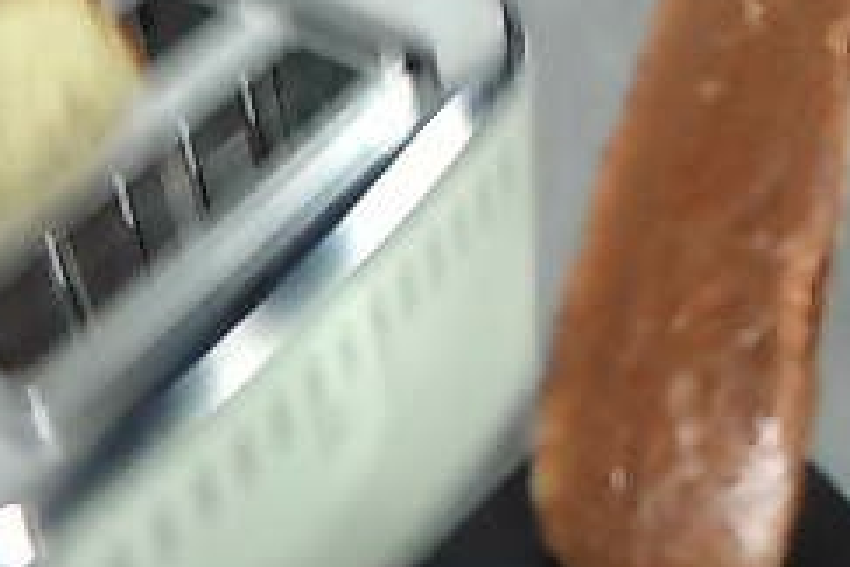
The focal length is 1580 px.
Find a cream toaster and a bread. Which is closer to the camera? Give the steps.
Cream toaster: at (180, 453), depth: about 37.4 cm
Bread: at (708, 313), depth: about 9.6 cm
Depths: 9.6 < 37.4
Closer: bread
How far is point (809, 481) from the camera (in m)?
0.114
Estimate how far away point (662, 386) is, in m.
0.094
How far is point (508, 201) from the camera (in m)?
0.487
